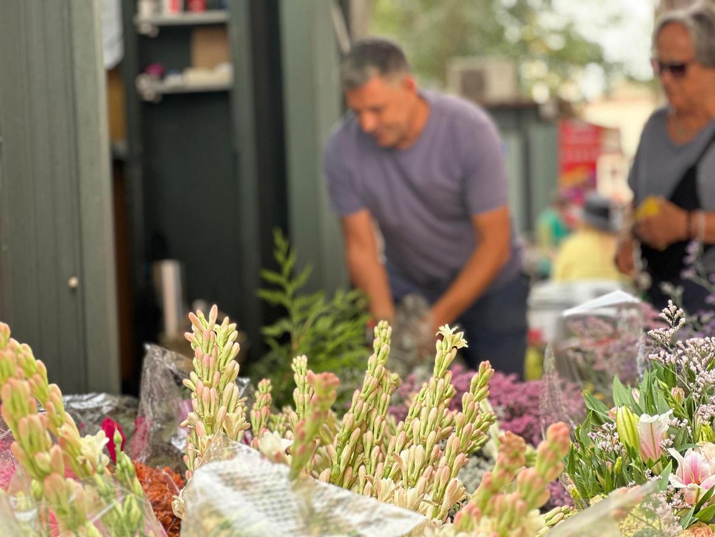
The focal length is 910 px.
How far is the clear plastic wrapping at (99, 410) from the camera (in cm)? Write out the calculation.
Edges: (63, 404), (137, 413)
Actual span ≈ 10.8 cm
Span in pixels = √((137 − 63)² + (413 − 404)²) = 75 px
Depth = focal length × actual span ÷ span in pixels = 910 × 10.8 ÷ 75 = 131.0 cm
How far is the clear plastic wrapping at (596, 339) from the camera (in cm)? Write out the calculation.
Edges: (607, 293), (607, 402)
Actual span ≈ 17.2 cm
Span in pixels = 402 − 293 = 109 px
Depth = focal length × actual span ÷ span in pixels = 910 × 17.2 ÷ 109 = 143.6 cm
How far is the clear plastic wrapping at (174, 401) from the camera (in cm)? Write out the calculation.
Edges: (141, 365), (251, 406)
Actual span ≈ 15.3 cm
Span in pixels = √((251 − 141)² + (406 − 365)²) = 117 px
Depth = focal length × actual span ÷ span in pixels = 910 × 15.3 ÷ 117 = 119.0 cm
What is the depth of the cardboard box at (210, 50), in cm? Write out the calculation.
Edges: (210, 26), (210, 69)
Actual span ≈ 23.6 cm
Span in pixels = 69 − 26 = 43 px
Depth = focal length × actual span ÷ span in pixels = 910 × 23.6 ÷ 43 = 499.4 cm
